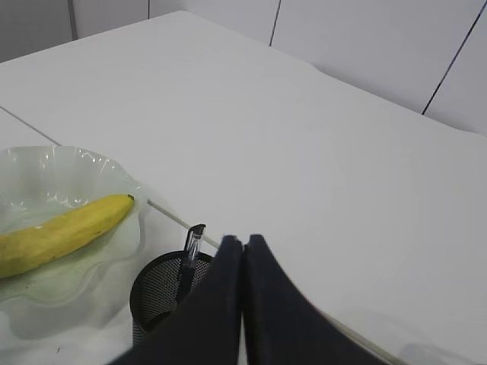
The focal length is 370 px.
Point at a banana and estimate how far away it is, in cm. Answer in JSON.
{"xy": [29, 247], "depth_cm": 37.9}
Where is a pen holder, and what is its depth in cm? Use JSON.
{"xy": [156, 285], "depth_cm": 33.4}
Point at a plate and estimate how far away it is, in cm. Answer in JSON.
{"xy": [46, 182], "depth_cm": 46.1}
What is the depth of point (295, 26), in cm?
90.4
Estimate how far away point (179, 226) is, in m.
0.474
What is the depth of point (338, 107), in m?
0.785
